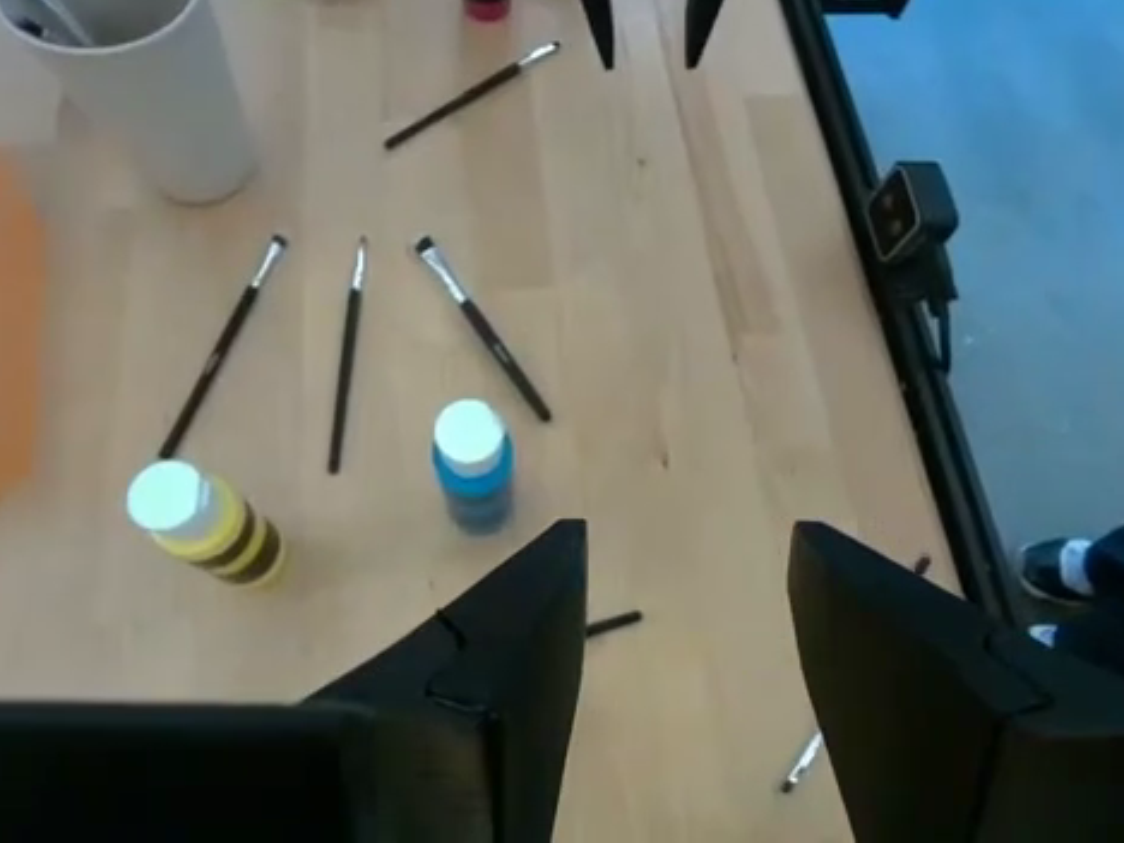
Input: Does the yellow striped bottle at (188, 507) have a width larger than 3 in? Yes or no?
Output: no
